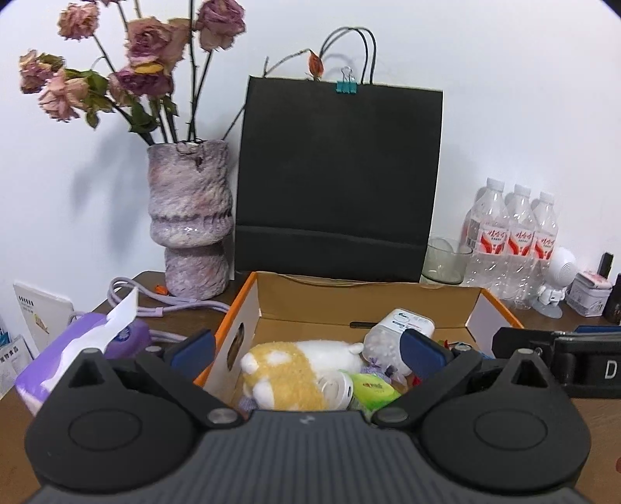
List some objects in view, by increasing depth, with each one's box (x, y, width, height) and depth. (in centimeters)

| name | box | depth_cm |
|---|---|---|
| dried pink rose | [127, 17, 63, 57] | 19.8 |
| yellow white plush toy | [241, 340, 123, 71] | 20.9 |
| green snack packet | [349, 374, 52, 46] | 21.7 |
| dried pink rose | [116, 66, 57, 31] | 24.8 |
| dried pink rose | [107, 73, 27, 34] | 29.3 |
| white plastic container | [362, 308, 73, 72] | 30.1 |
| teal binder clip | [336, 66, 21, 28] | 31.5 |
| black paper bag | [235, 77, 208, 204] | 34.9 |
| gray stone vase | [147, 140, 86, 159] | 35.9 |
| clear plastic bottle | [529, 192, 29, 102] | 38.6 |
| clear plastic bottle | [501, 184, 37, 123] | 39.3 |
| clear plastic bottle | [463, 178, 46, 118] | 39.5 |
| clear glass cup | [422, 236, 51, 49] | 40.2 |

